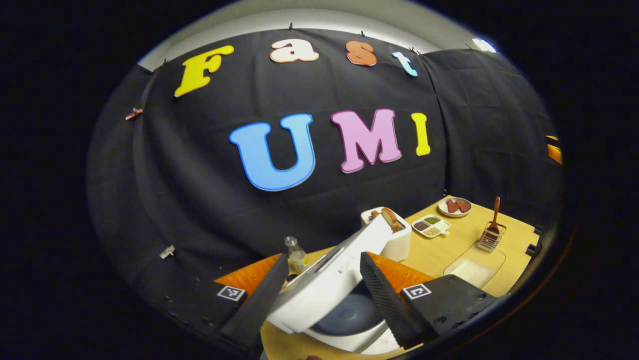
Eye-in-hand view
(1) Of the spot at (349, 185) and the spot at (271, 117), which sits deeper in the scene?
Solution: the spot at (349, 185)
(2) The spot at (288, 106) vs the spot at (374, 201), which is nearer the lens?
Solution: the spot at (288, 106)
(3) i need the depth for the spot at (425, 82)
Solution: about 74.1 cm
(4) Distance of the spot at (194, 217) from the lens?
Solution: about 50.0 cm
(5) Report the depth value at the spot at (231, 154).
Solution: about 52.0 cm
